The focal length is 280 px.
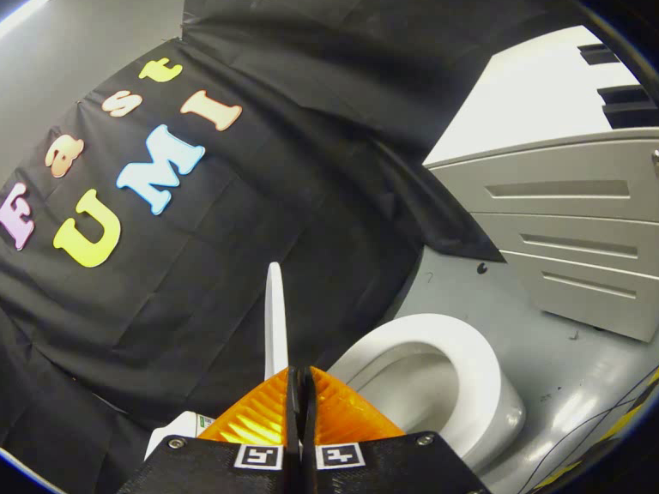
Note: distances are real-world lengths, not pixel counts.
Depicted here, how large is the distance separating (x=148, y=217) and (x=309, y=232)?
64.8cm

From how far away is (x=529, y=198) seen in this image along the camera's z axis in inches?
11.45

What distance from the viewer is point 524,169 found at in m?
0.258

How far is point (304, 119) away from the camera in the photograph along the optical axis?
105.1cm

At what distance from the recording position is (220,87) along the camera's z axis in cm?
105.5

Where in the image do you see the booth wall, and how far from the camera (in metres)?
(281, 147), 1.087 metres

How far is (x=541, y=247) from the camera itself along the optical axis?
34.8 centimetres

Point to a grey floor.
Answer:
(564,362)

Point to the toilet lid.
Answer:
(275, 319)

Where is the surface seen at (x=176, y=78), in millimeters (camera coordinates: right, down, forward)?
(-752, -1002, 1028)

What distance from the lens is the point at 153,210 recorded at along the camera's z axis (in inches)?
37.03

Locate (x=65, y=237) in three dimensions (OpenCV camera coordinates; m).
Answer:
(-1.097, -0.058, 0.791)

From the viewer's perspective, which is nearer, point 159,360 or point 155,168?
point 159,360

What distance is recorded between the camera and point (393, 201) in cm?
112.8

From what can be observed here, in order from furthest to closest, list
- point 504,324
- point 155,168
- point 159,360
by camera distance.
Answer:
point 155,168
point 159,360
point 504,324

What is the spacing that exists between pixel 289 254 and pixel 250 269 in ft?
0.524

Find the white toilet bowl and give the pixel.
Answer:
(435,379)

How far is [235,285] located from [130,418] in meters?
0.807

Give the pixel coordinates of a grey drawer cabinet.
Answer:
[572,225]

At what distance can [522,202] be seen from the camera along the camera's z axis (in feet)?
1.008

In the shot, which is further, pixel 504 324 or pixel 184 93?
pixel 184 93

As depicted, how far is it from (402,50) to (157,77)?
1207mm
